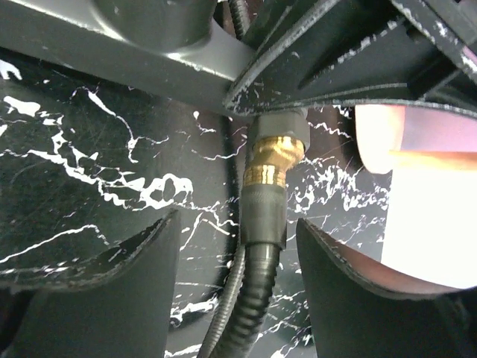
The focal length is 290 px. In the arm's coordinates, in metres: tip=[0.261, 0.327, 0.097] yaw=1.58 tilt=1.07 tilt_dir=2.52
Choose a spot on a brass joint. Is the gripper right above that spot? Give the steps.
Brass joint: at (277, 154)
Where the gripper would land: (151, 203)
Gap right in the image ≈ 0.003 m
Gap up in the image ≈ 0.033 m
Image right, in the arm's axes = (cos(yaw), sin(yaw)) = (cos(1.58), sin(1.58)) = (-0.009, 1.000)
Image up, in the arm's axes = (-sin(yaw), cos(yaw)) = (-1.000, -0.009)
Move = gap right × image right + gap up × image up = 0.003 × (-0.009, 1.000) + 0.033 × (-1.000, -0.009) = (-0.033, 0.003) m
Target = tip + move = (0.261, 0.327) + (-0.033, 0.003) = (0.228, 0.330) m
Length of the move = √((-0.033)² + 0.003²) = 0.033 m
Lined up (within 0.02 m)? 0.033 ≥ 0.02, so no
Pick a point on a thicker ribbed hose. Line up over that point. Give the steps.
Thicker ribbed hose: at (262, 256)
Where the gripper would land: (151, 203)
Gap right in the image ≈ -0.019 m (as if seen from straight overhead; perspective puts the point's pixel right of the landing spot)
Gap up in the image ≈ -0.007 m
Image right, in the arm's axes = (cos(yaw), sin(yaw)) = (cos(1.58), sin(1.58)) = (-0.009, 1.000)
Image up, in the arm's axes = (-sin(yaw), cos(yaw)) = (-1.000, -0.009)
Move = gap right × image right + gap up × image up = -0.019 × (-0.009, 1.000) + (-0.007) × (-1.000, -0.009) = (0.007, -0.019) m
Target = tip + move = (0.261, 0.327) + (0.007, -0.019) = (0.268, 0.308) m
Length of the move = √(0.007² + (-0.019)²) = 0.02025 m
Lined up before moving (within 0.02 m)? 0.02025 ≥ 0.02, so no
